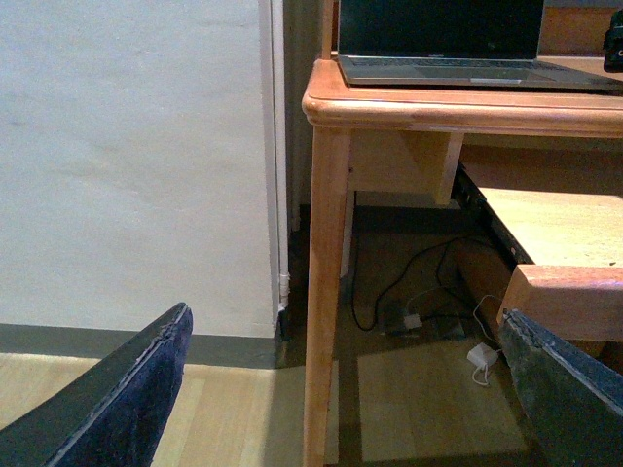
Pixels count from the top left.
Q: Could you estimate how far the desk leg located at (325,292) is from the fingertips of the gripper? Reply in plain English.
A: 0.378m away.
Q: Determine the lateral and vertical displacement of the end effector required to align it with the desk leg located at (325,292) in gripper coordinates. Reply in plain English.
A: It's 0.010m to the right and 0.226m down.
